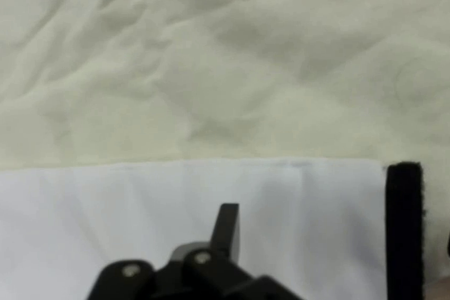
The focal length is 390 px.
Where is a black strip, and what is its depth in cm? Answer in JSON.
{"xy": [405, 235], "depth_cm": 16.3}
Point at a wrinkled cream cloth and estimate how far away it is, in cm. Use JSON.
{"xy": [277, 84], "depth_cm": 18.5}
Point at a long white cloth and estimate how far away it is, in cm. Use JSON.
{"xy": [160, 216], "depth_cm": 20.1}
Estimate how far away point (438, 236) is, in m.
0.17
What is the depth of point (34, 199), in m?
0.22
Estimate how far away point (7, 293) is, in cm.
22.4
